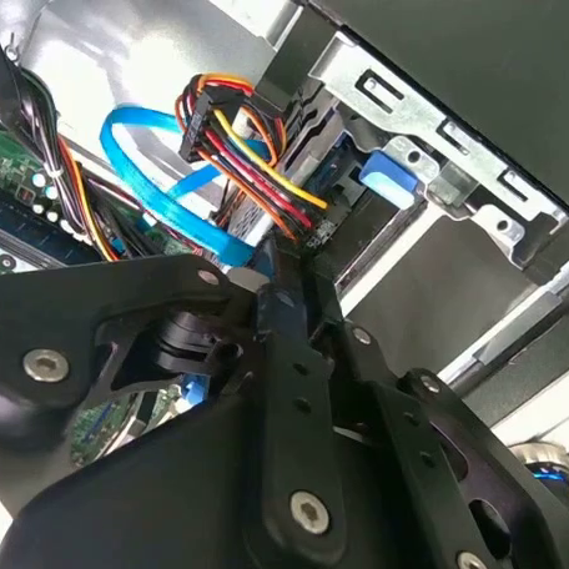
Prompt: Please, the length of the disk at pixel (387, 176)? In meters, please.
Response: 0.017 m

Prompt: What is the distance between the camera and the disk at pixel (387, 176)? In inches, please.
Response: 5.5 in

